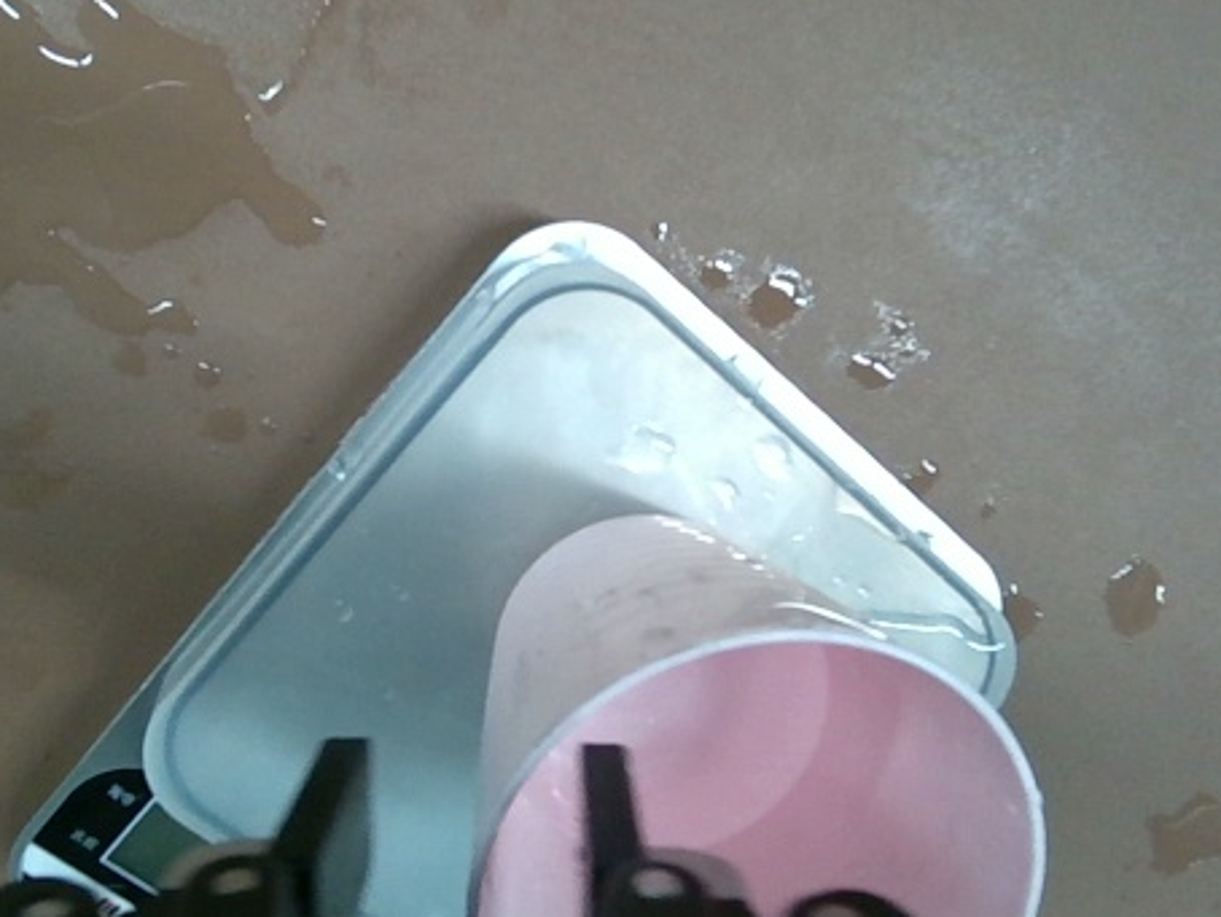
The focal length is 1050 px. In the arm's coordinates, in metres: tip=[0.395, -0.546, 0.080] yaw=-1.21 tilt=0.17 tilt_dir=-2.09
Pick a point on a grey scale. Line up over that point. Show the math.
Grey scale: pixel (399, 601)
Spot straight below the gripper: (472, 841)
Error right in the image ≈ -0.011 m
Error up in the image ≈ 0.022 m
Image right, in the arm's axes = (cos(yaw), sin(yaw)) = (cos(-1.21), sin(-1.21)) = (0.353, -0.936)
Image up, in the arm's axes = (-sin(yaw), cos(yaw)) = (0.936, 0.353)
Move = error right × image right + error up × image up = -0.011 × (0.353, -0.936) + 0.022 × (0.936, 0.353) = (0.017, 0.018) m
Goal = tip + move = (0.395, -0.546) + (0.017, 0.018) = (0.412, -0.528) m
Length of the move = √(0.017² + 0.018²) = 0.025 m
Lined up before moving (within 0.02 m)? 0.025 ≥ 0.02, so no
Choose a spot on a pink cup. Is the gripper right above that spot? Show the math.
Pink cup: pixel (800, 789)
Spot straight below the gripper: (472, 841)
Error right in the image ≈ 0.065 m
Error up in the image ≈ -0.014 m (measured in the arm's xy plane; from this camera angle, the point appears above the landing spot)
Image right, in the arm's axes = (cos(yaw), sin(yaw)) = (cos(-1.21), sin(-1.21)) = (0.353, -0.936)
Image up, in the arm's axes = (-sin(yaw), cos(yaw)) = (0.936, 0.353)
Move = error right × image right + error up × image up = 0.065 × (0.353, -0.936) + (-0.014) × (0.936, 0.353) = (0.010, -0.066) m
Goal = tip + move = (0.395, -0.546) + (0.010, -0.066) = (0.405, -0.612) m
Length of the move = √(0.010² + (-0.066)²) = 0.067 m
Lined up (within 0.02 m)? 0.067 ≥ 0.02, so no
